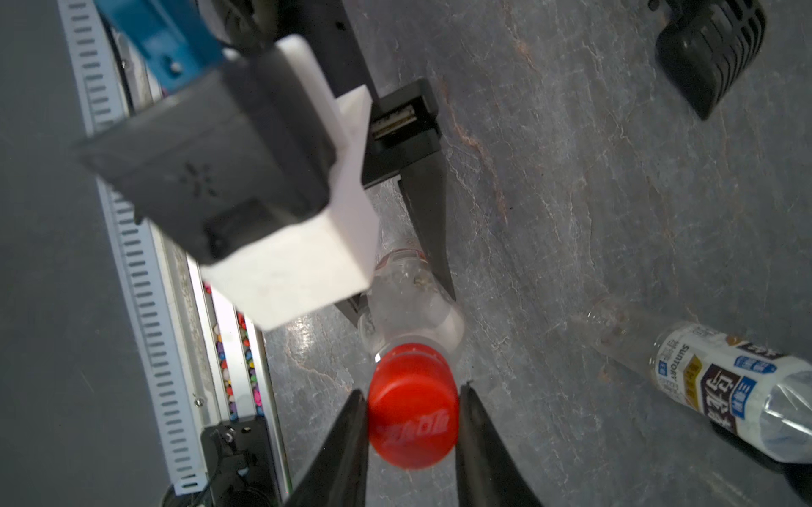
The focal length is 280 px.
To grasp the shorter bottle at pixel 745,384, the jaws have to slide right.
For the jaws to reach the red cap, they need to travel 0.1 cm right, 1.5 cm up and 0.4 cm back.
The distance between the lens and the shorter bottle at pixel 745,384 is 18.6 cm.
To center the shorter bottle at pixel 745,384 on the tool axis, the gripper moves 22.0 cm right and 7.1 cm down.
